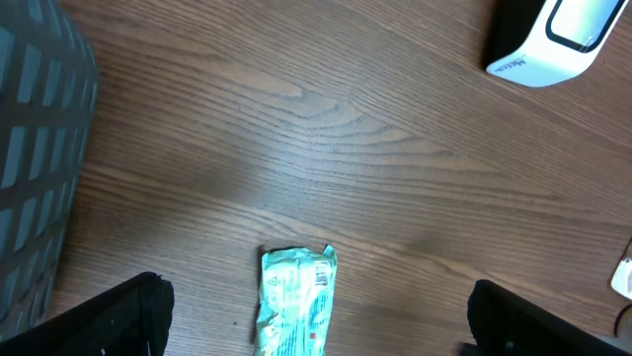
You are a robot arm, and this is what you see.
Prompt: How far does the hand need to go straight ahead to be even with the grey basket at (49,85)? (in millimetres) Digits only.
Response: 90

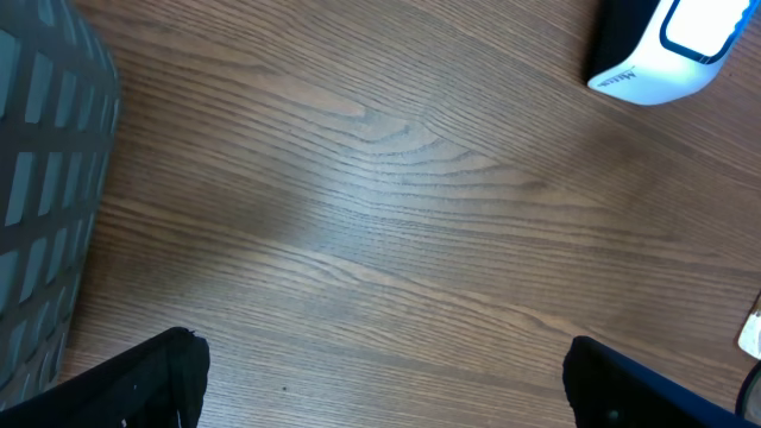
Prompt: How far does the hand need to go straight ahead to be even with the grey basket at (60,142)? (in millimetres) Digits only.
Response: 90

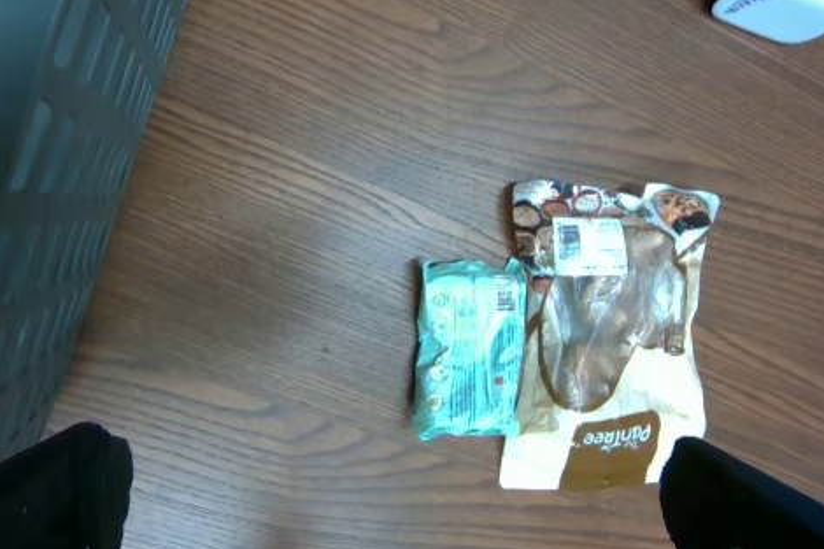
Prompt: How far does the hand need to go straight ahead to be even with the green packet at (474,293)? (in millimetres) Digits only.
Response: 261

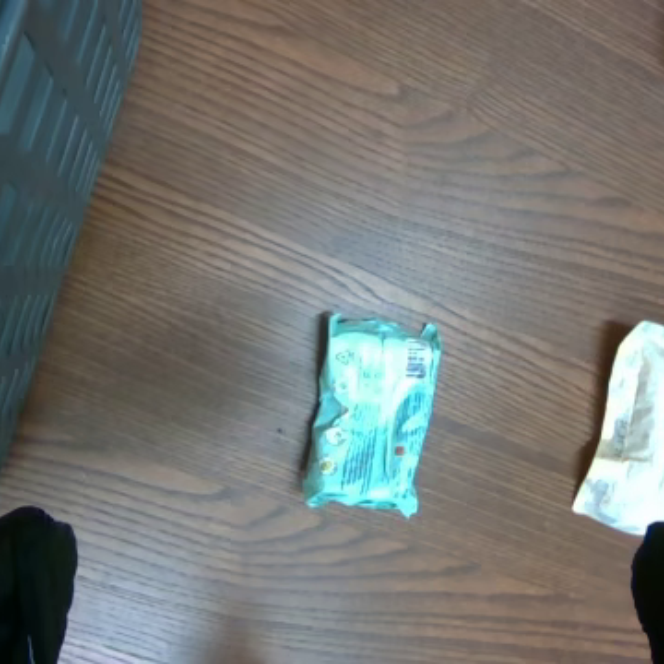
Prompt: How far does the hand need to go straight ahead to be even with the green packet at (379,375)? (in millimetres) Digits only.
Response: 256

